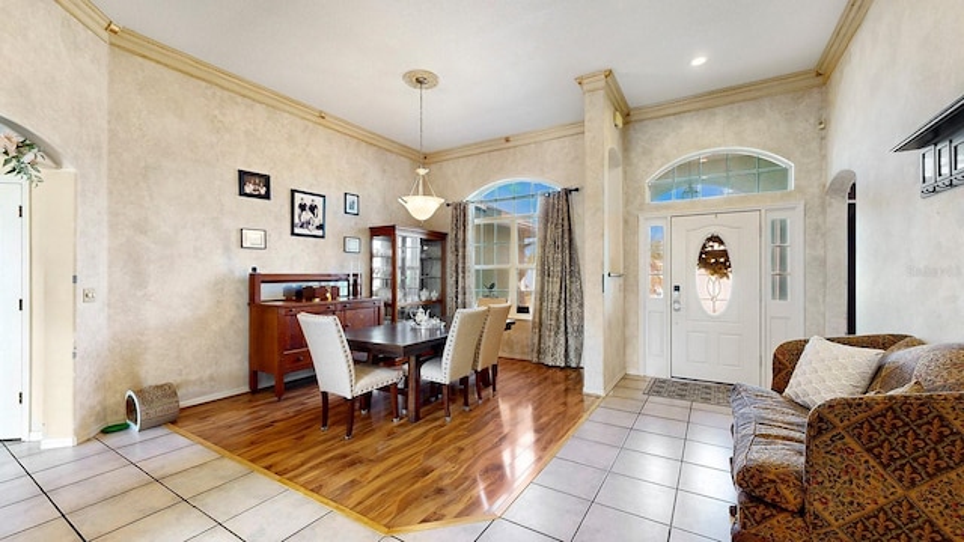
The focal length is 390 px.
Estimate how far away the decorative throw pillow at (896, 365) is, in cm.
192.9
